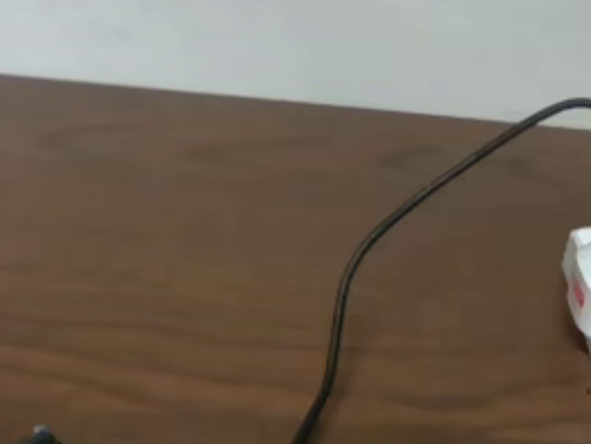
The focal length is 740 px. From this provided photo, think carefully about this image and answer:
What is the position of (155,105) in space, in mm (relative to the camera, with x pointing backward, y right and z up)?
(-610, -107, 92)

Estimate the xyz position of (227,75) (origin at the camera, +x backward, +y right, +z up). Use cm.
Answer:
(-61.8, -5.2, 11.9)

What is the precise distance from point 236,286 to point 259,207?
84 millimetres

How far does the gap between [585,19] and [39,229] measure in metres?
0.413

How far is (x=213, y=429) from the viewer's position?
1.060 feet

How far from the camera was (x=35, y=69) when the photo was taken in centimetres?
64.1

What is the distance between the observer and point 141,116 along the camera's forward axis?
59.3cm

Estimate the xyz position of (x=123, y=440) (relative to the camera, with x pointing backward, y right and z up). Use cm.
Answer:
(-31.9, -6.9, -9.0)

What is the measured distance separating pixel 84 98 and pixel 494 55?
327 mm

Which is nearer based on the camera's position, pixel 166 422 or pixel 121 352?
pixel 166 422

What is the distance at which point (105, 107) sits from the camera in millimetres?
603

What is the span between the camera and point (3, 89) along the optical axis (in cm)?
62.7

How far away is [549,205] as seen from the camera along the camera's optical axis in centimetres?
48.6

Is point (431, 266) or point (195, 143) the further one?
point (195, 143)

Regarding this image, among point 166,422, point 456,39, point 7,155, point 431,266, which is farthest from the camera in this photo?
point 456,39

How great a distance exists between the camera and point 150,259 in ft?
1.408

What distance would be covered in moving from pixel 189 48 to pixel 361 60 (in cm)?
13.7

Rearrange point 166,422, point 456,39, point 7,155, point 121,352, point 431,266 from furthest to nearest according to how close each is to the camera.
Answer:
point 456,39 > point 7,155 > point 431,266 > point 121,352 > point 166,422

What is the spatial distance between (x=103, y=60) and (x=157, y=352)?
13.24 inches

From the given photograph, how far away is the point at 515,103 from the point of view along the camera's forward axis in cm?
58.8

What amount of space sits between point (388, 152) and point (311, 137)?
6.1cm

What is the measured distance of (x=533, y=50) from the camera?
0.563 metres
